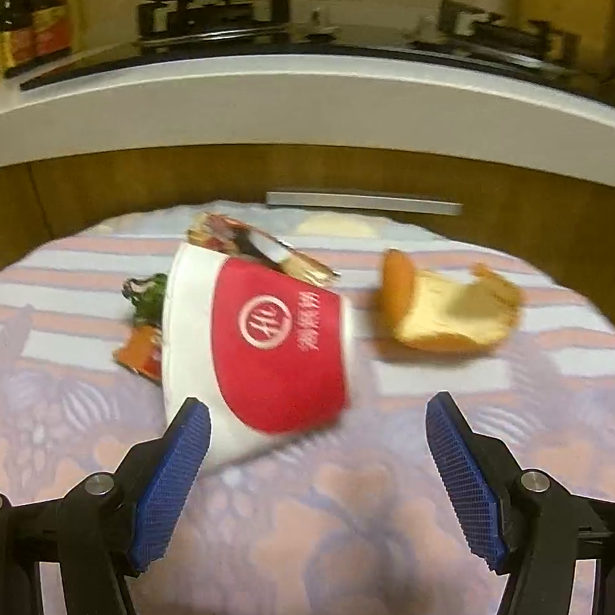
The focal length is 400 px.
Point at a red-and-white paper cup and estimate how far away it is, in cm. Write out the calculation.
Position in the image: (255, 342)
Edges: (250, 455), (260, 265)
Span in the image = √((260 - 250)² + (455 - 265)²) = 190 px
Physical span ≈ 7.7 cm
Depth = focal length · physical span / span in the image = 400 · 7.7 / 190 = 16.2 cm
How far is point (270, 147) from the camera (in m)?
0.270
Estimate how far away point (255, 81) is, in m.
0.228
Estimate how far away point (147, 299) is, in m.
0.192
